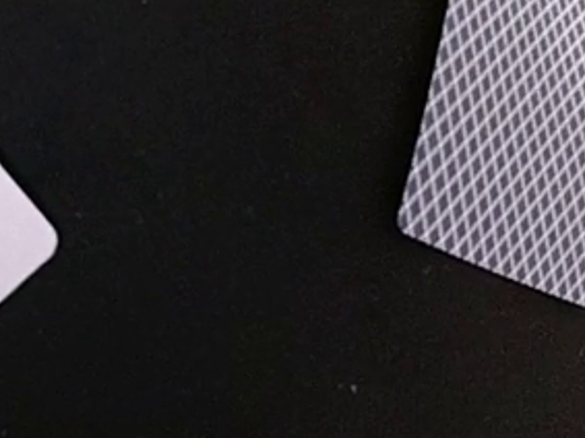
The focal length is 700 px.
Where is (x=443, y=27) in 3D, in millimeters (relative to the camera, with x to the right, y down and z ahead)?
(28, -35, 124)

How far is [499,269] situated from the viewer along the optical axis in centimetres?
13.4

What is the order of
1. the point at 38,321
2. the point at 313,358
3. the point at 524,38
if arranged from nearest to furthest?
the point at 38,321 < the point at 313,358 < the point at 524,38

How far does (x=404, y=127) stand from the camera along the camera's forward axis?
123mm

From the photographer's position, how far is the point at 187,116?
10.4 cm

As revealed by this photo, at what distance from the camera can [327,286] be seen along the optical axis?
4.56 inches

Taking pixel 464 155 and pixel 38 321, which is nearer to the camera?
pixel 38 321

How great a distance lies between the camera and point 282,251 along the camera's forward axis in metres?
0.112

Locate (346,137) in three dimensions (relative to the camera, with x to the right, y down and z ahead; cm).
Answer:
(0.9, -1.4, 11.7)

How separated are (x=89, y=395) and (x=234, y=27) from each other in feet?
0.198

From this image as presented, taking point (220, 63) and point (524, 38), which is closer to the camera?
point (220, 63)

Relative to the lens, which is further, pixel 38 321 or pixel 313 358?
pixel 313 358

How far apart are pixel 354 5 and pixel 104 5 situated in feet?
0.144

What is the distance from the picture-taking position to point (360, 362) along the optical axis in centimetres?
11.9

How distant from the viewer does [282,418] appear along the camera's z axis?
0.369 ft

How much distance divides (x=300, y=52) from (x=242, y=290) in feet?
0.129

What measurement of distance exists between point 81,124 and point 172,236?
2.1 cm

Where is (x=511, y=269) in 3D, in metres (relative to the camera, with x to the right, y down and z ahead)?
(0.044, 0.010, 0.135)

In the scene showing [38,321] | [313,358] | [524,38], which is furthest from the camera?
[524,38]

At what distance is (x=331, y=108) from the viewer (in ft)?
0.379

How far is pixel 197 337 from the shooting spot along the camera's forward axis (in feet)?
0.344
